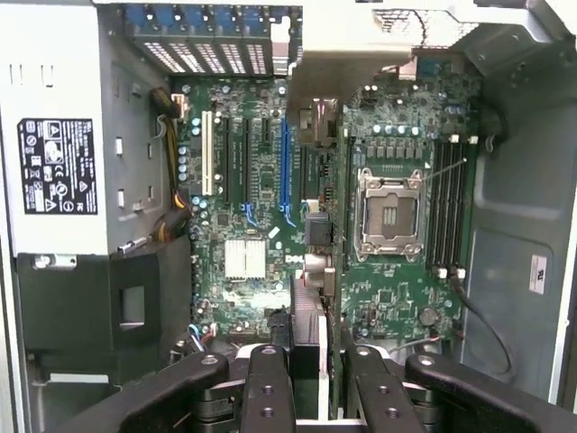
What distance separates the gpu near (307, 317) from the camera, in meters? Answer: ~0.133 m
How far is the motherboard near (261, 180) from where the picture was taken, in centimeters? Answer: ~38.5 cm
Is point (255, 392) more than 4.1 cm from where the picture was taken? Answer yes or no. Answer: Yes
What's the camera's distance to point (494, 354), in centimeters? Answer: ~34.3 cm
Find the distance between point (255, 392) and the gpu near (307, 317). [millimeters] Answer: ~51 mm
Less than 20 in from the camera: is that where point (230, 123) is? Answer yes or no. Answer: Yes
